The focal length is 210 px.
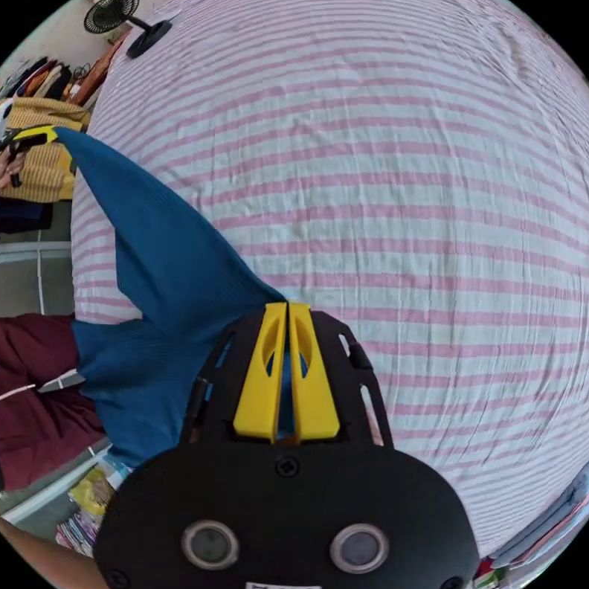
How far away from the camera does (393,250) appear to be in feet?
0.58

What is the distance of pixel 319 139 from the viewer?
0.582 ft

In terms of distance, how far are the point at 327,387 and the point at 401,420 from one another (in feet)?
0.59

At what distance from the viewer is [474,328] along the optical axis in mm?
156

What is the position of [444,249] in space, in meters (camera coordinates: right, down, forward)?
(0.137, -0.043, 0.161)

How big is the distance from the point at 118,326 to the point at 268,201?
0.31 metres

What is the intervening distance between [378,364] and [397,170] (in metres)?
0.19

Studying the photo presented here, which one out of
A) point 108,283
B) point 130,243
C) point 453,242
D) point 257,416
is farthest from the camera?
point 108,283

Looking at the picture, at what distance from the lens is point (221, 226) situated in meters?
0.21

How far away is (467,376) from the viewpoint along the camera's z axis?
0.16 meters

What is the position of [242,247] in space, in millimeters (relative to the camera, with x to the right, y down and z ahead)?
(-54, -50, 212)

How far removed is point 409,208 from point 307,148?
4.53 inches

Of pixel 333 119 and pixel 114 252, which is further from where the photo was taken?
pixel 114 252

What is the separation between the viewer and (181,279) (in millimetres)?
229

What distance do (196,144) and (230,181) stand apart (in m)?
0.09

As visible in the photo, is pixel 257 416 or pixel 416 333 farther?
pixel 416 333

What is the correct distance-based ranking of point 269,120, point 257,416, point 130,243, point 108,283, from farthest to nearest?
point 108,283, point 130,243, point 269,120, point 257,416

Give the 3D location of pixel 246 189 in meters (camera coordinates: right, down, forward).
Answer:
(-0.050, -0.113, 0.203)

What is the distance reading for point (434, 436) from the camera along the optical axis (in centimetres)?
16.8

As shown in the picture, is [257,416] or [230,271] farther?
[230,271]

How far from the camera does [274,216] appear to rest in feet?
0.66

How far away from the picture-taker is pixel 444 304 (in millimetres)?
165

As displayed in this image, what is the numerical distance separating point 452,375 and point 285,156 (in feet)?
0.91
